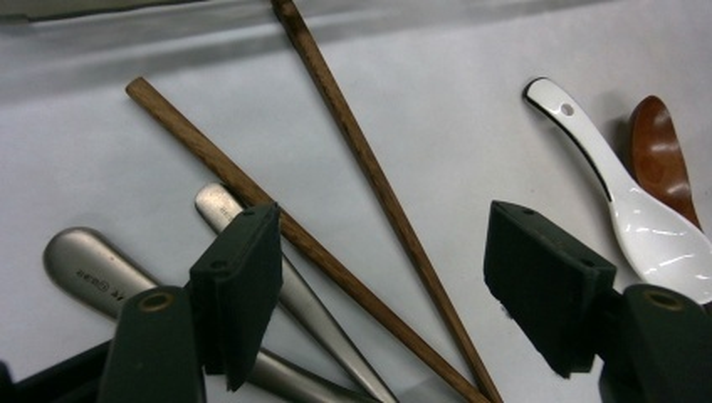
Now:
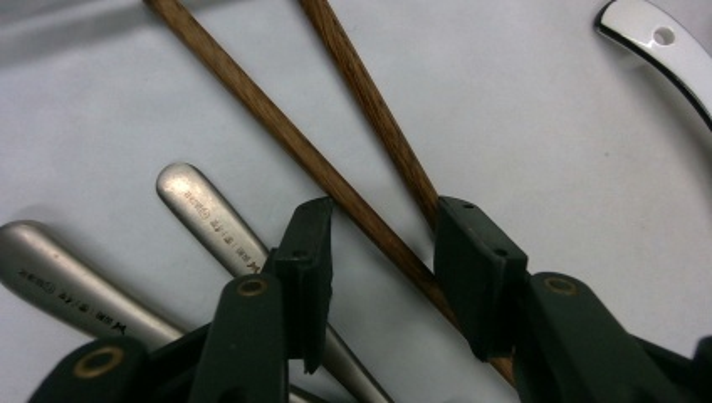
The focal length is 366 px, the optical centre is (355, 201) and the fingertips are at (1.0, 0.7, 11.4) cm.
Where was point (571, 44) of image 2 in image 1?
[507, 108]
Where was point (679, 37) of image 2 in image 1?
[576, 112]
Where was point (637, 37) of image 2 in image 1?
[550, 107]
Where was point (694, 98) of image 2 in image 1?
[587, 154]
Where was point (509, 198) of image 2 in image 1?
[466, 222]
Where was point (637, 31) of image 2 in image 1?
[550, 103]
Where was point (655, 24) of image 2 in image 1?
[562, 100]
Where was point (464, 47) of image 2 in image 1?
[434, 105]
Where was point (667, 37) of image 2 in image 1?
[569, 110]
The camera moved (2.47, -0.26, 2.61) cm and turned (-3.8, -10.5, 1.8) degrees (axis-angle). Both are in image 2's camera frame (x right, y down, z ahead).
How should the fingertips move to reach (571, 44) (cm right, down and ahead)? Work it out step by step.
Same point in image 1: (507, 108)
Lens distortion: small, but the point shifts too little to triangulate reliably
Estimated depth ≈ 12.7 cm
Right of the camera = (x − centre x) × depth ÷ focal length = (571 − 355) × 12.7 ÷ 366 = 7.5 cm
Down from the camera = (y − centre y) × depth ÷ focal length = (44 − 201) × 12.7 ÷ 366 = -5.4 cm
From the fingertips = (right, down, depth) − fingertips = (7.5, -5.4, 12.7) − (1.0, 0.7, 11.4) = (6.5, -6.1, 1.3) cm
Would closing now pinch that exact spot? no
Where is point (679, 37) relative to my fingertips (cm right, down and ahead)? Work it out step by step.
Same point in image 1: (576, 112)
Lens distortion: small
Corrected for the turn = (576, 112) rotated by (3.8, 10.5, -1.8) degrees = (683, 61)
Shift in y = 61 − 37 = 24 px
Pixels from centre = 61 − 201 = -140 px
Depth = (focal length × move down − pixels from centre × move ahead) ÷ shift = (366 × (-0.26) − (-140) × 2.61) ÷ 24 = (-95.16 − (-365.4)) ÷ 24 = 270.24 ÷ 24 = 11.3 cm
Right of the camera = (x − centre x) × depth ÷ focal length = (679 − 355) × 11.3 ÷ 366 = 10.0 cm
Down from the camera = (y − centre y) × depth ÷ focal length = (37 − 201) × 11.3 ÷ 366 = -5.1 cm
From the fingertips = (right, down, depth) − fingertips = (10.0, -5.1, 11.3) − (1.0, 0.7, 11.4) = (9.0, -5.8, -0.1) cm
Would closing now pinch that exact spot? no
